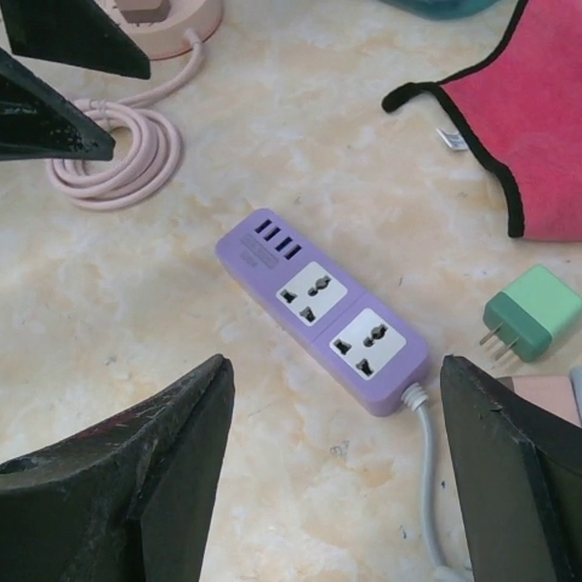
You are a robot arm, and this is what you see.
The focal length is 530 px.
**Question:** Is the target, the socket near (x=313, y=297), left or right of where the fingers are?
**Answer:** Left, I think.

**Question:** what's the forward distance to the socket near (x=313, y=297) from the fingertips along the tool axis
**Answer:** 5 in forward.

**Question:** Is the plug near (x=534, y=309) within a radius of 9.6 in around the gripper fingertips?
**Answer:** Yep.

